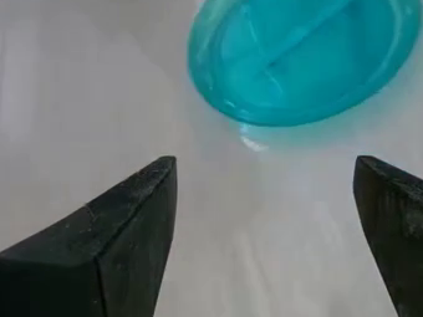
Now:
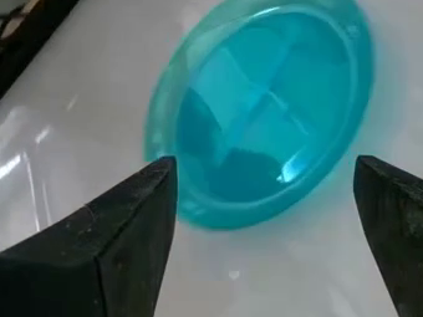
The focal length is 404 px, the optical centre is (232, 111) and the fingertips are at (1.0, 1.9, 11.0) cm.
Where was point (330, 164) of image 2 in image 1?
[348, 105]
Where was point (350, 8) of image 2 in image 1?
out of view
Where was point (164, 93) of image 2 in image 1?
out of view
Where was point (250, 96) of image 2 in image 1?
[295, 29]
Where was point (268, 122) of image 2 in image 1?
[302, 57]
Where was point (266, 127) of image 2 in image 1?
[300, 61]
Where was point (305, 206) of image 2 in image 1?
[317, 131]
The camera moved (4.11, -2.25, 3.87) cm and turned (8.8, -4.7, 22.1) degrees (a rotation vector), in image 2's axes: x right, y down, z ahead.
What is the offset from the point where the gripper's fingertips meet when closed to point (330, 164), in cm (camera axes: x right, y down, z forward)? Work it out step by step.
Same point in image 1: (348, 105)
Lens distortion: small
Corrected for the turn = (348, 105) rotated by (-8.8, 4.7, -22.1) degrees = (385, 115)
Disparity in x = 385 − 330 = 55 px
Pixels from centre = 385 − 232 = 153 px
Depth = (focal length × move right − pixels from centre × move ahead) / disparity = (404 × 4.11 − 153 × 3.87) / 55 = (1660.44 − 592.11) / 55 = 1068.33 / 55 = 19.4 cm
Right of the camera = (x − centre x) × depth / focal length = (330 − 232) × 19.4 / 404 = 4.7 cm
Down from the camera = (y − centre y) × depth / focal length = (164 − 111) × 19.4 / 404 = 2.5 cm
From the fingertips = (right, down, depth) − fingertips = (4.7, 2.5, 19.4) − (1.0, 1.9, 11.0) = (3.7, 0.6, 8.4) cm
Between the fingers? no
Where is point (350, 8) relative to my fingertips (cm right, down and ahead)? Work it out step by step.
Same point in image 1: out of view, so can't triangulate
Depth by eye ≈ 21.4 cm
Right of the camera = (x − centre x) × depth / focal length = (350 − 232) × 21.4 / 404 = 6.3 cm
Down from the camera = (y − centre y) × depth / focal length = (8 − 111) × 21.4 / 404 = -5.5 cm
From the fingertips = (right, down, depth) − fingertips = (6.3, -5.5, 21.4) − (1.0, 1.9, 11.0) = (5.3, -7.4, 10.4) cm
Between the fingers? no
